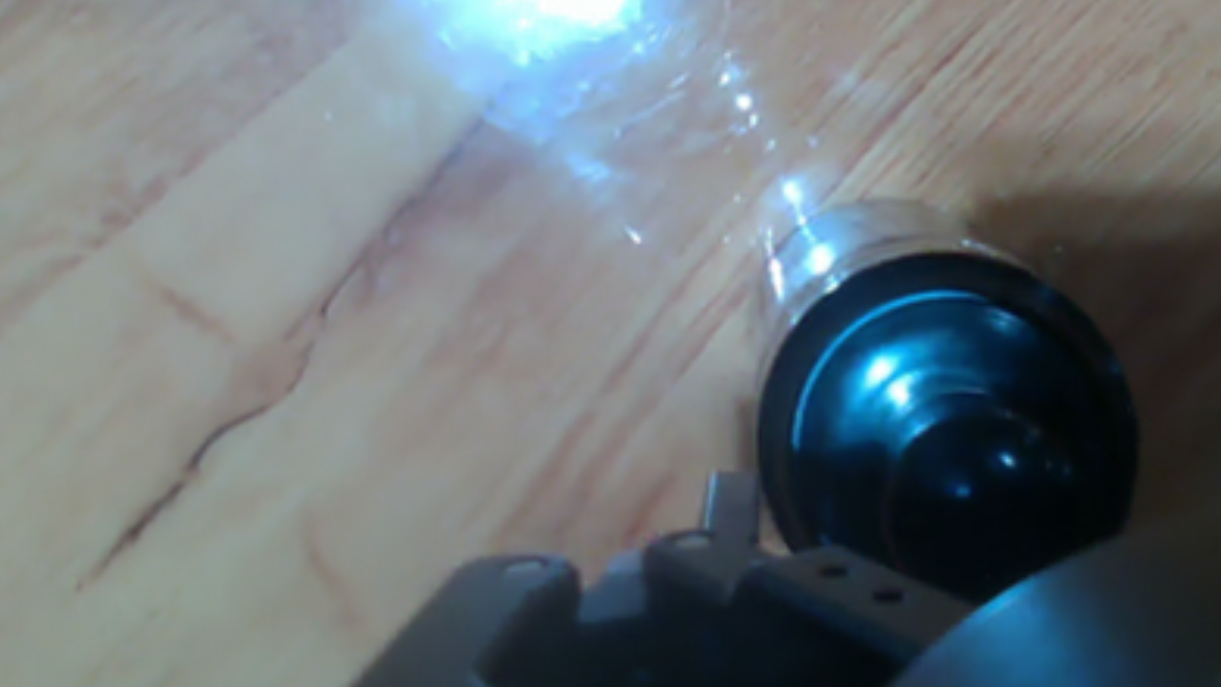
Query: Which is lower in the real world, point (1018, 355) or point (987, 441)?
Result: point (1018, 355)
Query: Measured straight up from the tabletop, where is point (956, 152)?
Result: 0.0cm
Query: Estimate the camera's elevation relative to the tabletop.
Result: 34.6cm
